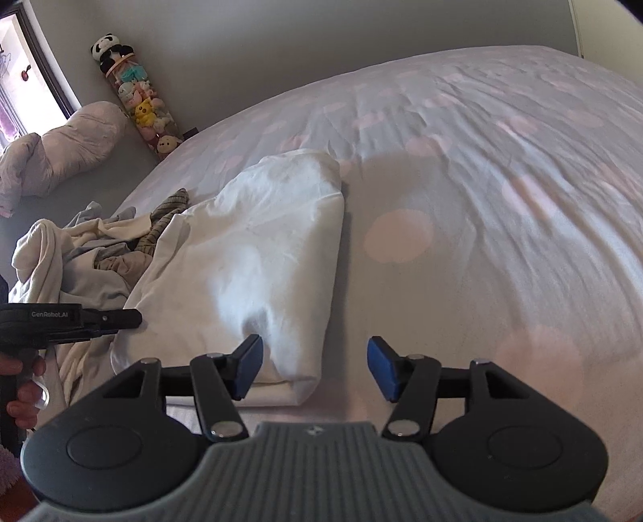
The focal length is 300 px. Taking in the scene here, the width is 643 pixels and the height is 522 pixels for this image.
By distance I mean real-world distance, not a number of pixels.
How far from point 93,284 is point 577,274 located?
53.0 cm

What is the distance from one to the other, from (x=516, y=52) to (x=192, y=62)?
157.4 cm

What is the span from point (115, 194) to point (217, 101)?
786mm

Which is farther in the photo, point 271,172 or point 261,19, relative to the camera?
point 261,19

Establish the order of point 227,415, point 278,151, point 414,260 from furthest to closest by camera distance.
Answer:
point 278,151, point 414,260, point 227,415

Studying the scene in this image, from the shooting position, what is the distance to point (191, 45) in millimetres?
1200

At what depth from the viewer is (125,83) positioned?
131.8 centimetres

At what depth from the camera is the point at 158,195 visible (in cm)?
64.5

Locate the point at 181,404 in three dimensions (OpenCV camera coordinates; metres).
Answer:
(-0.108, 0.104, 0.201)

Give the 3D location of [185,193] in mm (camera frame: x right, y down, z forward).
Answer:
(-254, -148, 518)

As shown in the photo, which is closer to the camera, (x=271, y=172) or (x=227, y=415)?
(x=227, y=415)

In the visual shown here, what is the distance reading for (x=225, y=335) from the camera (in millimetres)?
206

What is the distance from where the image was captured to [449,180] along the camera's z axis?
286 millimetres

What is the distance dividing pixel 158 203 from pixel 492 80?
780 mm

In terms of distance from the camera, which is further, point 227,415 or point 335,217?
point 335,217

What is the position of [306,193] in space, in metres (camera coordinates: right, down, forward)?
(-0.014, -0.083, 0.311)

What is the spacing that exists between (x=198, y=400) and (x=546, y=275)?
0.23m

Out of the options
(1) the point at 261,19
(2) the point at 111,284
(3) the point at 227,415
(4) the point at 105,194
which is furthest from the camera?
(4) the point at 105,194

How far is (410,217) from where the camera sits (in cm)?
26.8

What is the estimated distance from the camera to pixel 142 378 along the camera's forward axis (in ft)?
0.24

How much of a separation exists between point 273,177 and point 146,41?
5.811 ft

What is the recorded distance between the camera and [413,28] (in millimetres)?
1061

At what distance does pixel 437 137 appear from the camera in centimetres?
35.5
